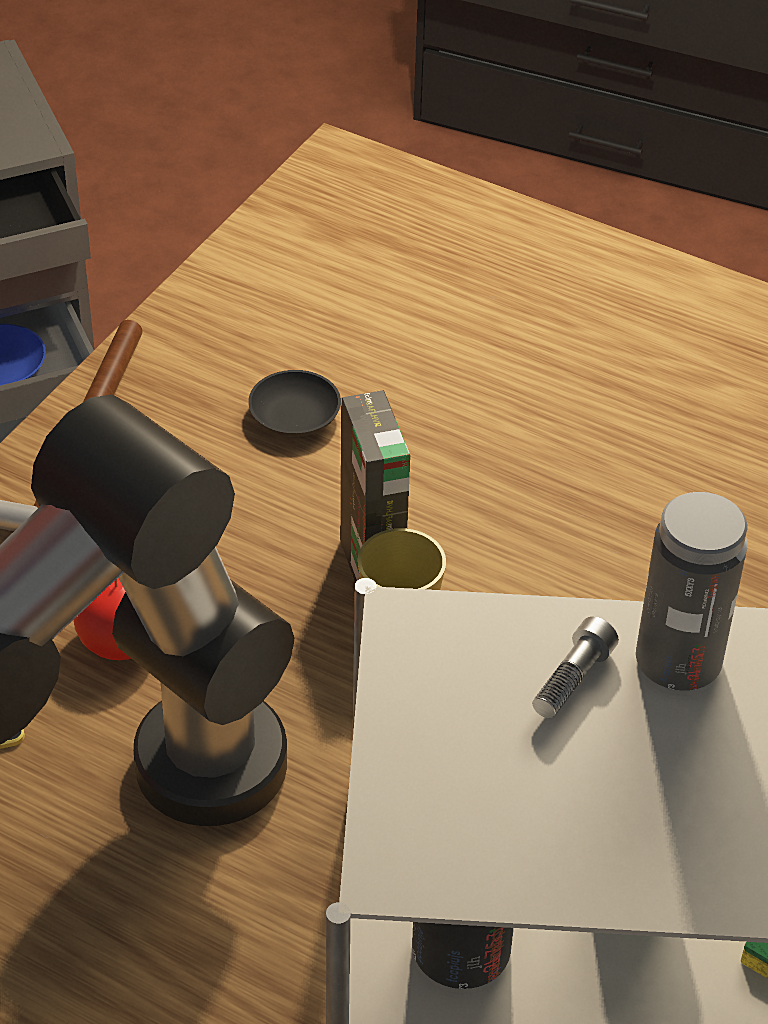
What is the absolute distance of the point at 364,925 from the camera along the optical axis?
171.6 centimetres

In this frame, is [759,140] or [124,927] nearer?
[124,927]

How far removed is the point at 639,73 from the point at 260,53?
2.562 ft

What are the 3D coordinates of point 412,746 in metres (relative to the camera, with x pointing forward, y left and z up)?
(1.531, -0.020, -0.168)

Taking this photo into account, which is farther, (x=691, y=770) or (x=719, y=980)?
(x=719, y=980)

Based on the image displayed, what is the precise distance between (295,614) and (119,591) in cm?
17.5

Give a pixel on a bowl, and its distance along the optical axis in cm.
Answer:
(294,402), 214.2 cm

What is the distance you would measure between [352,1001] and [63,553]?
1.436 ft

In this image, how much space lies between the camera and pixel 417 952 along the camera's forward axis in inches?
65.95

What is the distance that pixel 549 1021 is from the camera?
5.443 ft

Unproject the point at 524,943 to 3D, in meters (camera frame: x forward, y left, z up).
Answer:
(1.708, -0.112, -0.345)

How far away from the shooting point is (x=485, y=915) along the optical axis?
1434 millimetres

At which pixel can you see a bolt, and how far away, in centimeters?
(576, 664), 155.6 centimeters

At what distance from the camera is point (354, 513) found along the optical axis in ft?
6.305

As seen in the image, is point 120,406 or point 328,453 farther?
point 328,453

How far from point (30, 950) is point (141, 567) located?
39.3cm

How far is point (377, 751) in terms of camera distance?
60.14 inches

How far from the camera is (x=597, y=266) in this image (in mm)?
2306

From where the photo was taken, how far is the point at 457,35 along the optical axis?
11.745 feet
